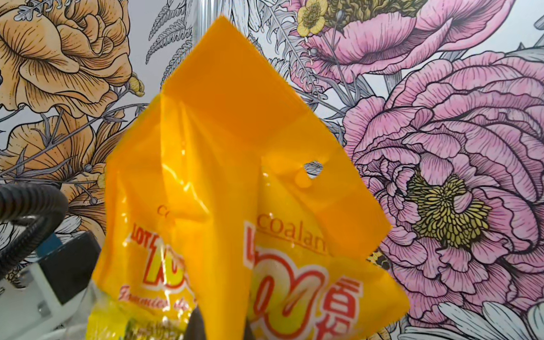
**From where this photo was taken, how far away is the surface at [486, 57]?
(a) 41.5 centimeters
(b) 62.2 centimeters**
(a) 41.5 centimeters

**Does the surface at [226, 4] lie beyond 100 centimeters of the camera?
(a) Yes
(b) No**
(b) No

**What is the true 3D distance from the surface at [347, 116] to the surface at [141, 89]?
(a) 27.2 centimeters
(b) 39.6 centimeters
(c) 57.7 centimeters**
(b) 39.6 centimeters

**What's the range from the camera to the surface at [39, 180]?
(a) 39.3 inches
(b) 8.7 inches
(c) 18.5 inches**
(c) 18.5 inches

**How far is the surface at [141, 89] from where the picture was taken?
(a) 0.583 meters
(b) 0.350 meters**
(a) 0.583 meters

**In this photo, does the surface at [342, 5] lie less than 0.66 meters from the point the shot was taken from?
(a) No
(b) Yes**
(b) Yes

